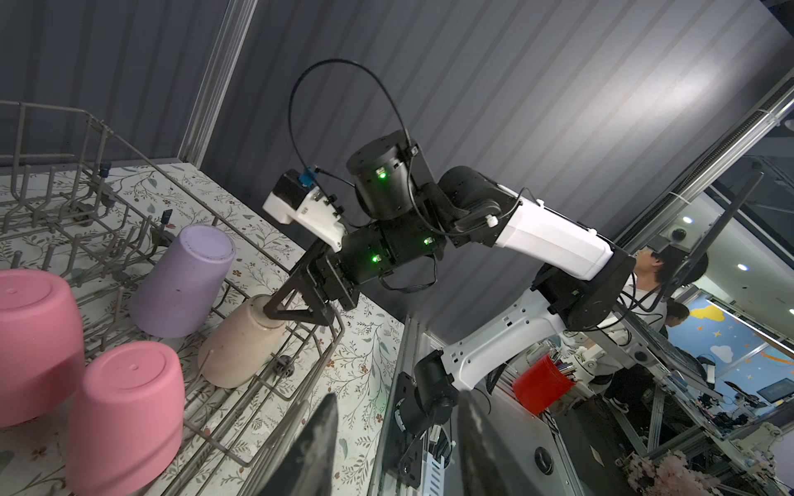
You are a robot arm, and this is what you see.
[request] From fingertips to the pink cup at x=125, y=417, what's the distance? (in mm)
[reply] 248 millimeters
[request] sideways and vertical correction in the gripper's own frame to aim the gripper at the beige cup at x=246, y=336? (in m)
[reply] left 0.172 meters, down 0.143 meters
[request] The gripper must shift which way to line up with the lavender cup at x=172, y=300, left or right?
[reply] left
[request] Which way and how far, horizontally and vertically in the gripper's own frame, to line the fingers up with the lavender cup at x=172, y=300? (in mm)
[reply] left 263 millimeters, down 111 millimeters
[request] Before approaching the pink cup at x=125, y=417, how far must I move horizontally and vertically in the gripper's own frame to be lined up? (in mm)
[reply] left 206 millimeters, down 115 millimeters
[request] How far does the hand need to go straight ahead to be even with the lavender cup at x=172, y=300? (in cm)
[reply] 21.0 centimeters
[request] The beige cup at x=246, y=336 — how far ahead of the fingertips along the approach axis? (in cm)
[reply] 18.7 centimeters
